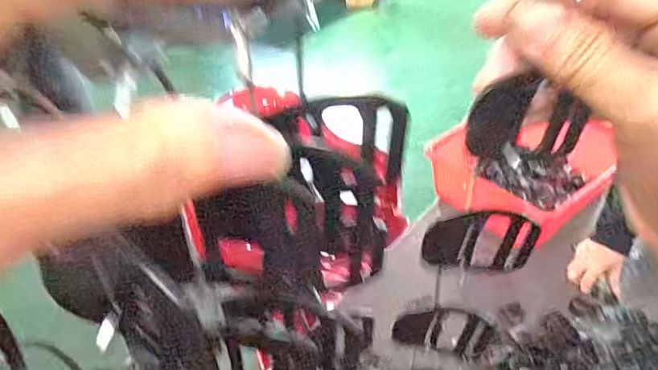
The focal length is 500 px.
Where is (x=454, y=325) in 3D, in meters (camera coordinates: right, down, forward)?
(0.063, 0.070, 0.249)

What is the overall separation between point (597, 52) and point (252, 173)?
0.116 m

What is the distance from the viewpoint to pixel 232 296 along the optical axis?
14.5 cm

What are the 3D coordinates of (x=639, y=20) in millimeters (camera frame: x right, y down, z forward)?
(91, -48, 147)

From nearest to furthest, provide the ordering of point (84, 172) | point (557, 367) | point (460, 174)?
point (84, 172) → point (460, 174) → point (557, 367)

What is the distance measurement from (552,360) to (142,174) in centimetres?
87.3

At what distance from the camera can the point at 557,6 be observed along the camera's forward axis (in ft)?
0.503

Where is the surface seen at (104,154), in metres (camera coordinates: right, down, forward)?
(-0.031, -0.004, 0.070)

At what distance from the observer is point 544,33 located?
157 mm

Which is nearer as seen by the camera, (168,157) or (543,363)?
(168,157)

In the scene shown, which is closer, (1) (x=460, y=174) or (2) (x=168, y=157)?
(2) (x=168, y=157)

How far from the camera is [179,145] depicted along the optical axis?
0.081m

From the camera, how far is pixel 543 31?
15.7 cm

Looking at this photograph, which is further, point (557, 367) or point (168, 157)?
point (557, 367)

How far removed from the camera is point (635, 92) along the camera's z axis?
137 millimetres

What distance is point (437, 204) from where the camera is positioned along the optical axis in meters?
0.206

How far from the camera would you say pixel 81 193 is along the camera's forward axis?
68mm

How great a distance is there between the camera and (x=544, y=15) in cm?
15.5

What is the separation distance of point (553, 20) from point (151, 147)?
0.132 m

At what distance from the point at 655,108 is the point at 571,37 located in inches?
1.35

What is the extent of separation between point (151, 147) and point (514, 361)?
858 millimetres

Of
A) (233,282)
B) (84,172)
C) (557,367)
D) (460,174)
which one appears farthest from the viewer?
(557,367)
